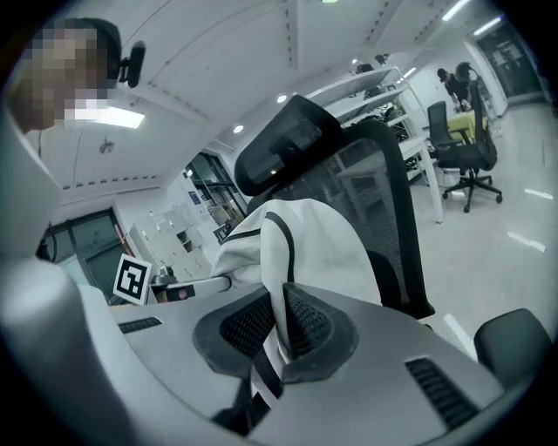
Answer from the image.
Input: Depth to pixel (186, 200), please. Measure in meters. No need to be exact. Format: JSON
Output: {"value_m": 3.26}
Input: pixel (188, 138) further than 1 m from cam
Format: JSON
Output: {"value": true}
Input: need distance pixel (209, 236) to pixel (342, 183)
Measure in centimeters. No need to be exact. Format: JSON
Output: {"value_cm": 311}
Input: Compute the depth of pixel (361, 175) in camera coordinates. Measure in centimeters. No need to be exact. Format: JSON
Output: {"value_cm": 29}
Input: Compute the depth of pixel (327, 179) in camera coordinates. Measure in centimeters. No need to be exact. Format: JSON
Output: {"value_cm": 34}
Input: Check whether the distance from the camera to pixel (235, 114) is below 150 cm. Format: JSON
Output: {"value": false}
